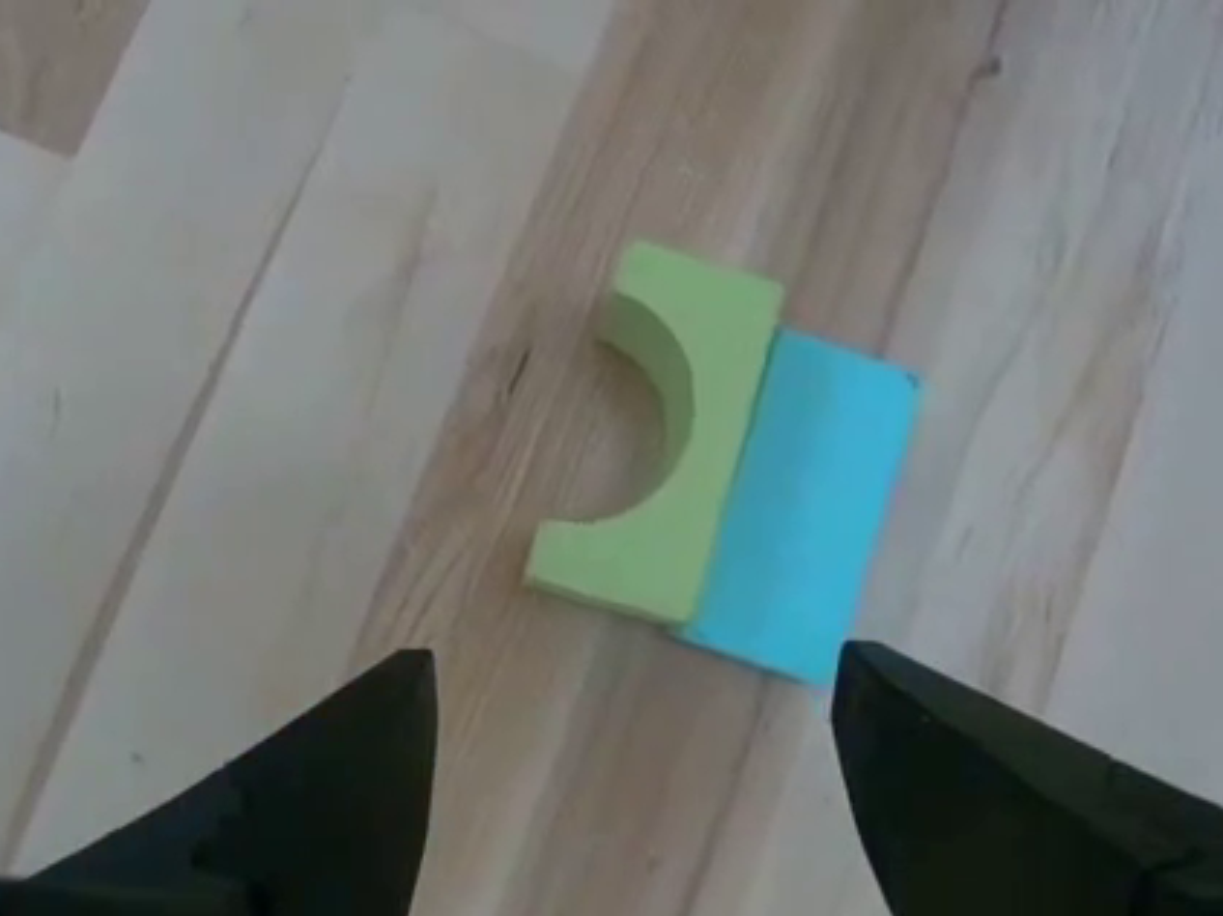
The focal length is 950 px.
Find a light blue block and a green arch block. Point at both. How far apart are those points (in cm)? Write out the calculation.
Light blue block: pixel (836, 404), depth ≈ 17.3 cm
Green arch block: pixel (694, 314), depth ≈ 15.9 cm
Offset across the image ≈ 3.1 cm
Depth offset = 17.3 − 15.9 = 1.4 cm
Distance = √(offset across the image² + depth offset²) = √(3.1² + 1.4²) = 3.4 cm
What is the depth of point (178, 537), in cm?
18.0
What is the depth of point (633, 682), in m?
0.183
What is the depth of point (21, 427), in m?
0.181
